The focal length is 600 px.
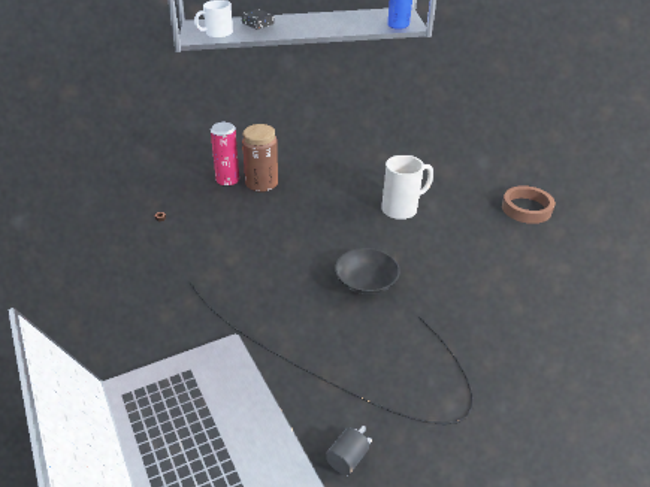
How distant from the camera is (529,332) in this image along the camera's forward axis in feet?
3.31

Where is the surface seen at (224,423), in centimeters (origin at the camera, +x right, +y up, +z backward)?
(-14.4, -25.8, -83.7)

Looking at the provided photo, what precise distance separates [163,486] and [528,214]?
85.0 cm

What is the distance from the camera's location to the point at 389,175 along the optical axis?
1.19 m

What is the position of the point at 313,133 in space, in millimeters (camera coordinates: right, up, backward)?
(-34, 273, -1499)

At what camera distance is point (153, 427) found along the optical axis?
825 millimetres

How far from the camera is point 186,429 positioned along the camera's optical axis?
826mm

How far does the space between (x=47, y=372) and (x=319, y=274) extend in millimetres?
528

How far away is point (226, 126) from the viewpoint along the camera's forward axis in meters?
1.25

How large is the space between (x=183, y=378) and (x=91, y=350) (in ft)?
0.58

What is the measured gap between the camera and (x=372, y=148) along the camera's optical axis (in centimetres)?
144.7

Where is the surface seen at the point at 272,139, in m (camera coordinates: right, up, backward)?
(-0.111, 0.215, -1.236)

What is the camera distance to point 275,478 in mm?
777

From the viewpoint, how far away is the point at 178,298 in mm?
1045

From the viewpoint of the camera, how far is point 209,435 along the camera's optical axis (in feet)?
2.69
